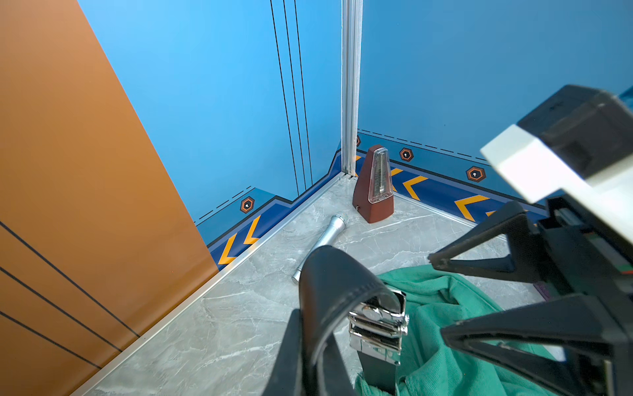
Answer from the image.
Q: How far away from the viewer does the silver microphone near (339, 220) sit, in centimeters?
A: 62.5
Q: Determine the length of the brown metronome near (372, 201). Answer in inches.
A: 8.0
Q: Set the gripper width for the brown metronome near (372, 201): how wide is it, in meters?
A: 0.103
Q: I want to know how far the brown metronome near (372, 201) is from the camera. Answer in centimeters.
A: 63.8
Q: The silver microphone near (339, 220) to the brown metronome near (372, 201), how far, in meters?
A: 0.110
